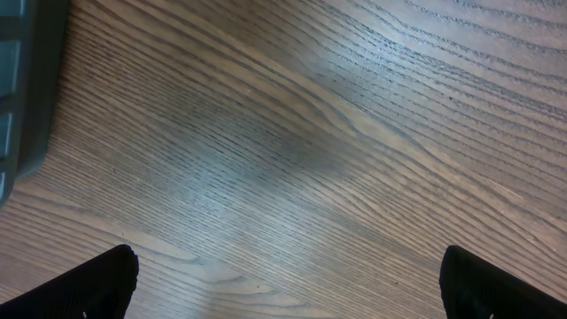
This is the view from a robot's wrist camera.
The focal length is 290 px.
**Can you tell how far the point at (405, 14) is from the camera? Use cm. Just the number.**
15.9

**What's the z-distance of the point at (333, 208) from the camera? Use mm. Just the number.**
210

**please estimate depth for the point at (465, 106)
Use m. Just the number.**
0.177

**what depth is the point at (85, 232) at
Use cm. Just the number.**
22.8

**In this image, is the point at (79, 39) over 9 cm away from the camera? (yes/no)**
Yes

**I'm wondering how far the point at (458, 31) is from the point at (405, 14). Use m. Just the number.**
0.032

